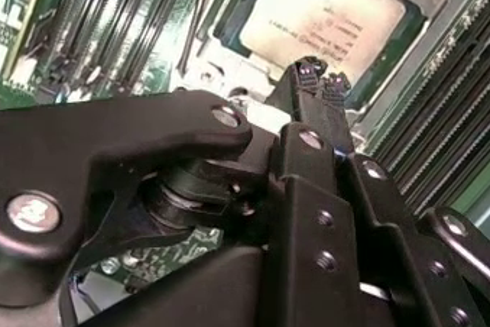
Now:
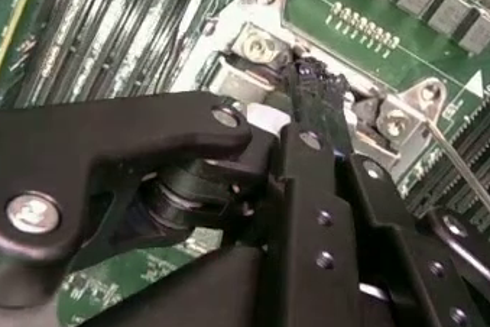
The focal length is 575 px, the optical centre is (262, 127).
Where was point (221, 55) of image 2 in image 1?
out of view
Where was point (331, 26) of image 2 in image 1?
out of view
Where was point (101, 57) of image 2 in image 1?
out of view
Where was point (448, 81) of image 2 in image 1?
out of view
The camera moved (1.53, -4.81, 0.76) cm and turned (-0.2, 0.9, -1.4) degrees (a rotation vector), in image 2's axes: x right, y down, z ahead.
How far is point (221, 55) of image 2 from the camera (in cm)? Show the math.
In image 1: out of view, so can't triangulate
Estimated depth ≈ 16.1 cm
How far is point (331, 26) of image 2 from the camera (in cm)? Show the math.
In image 1: out of view, so can't triangulate
Estimated depth ≈ 16.0 cm
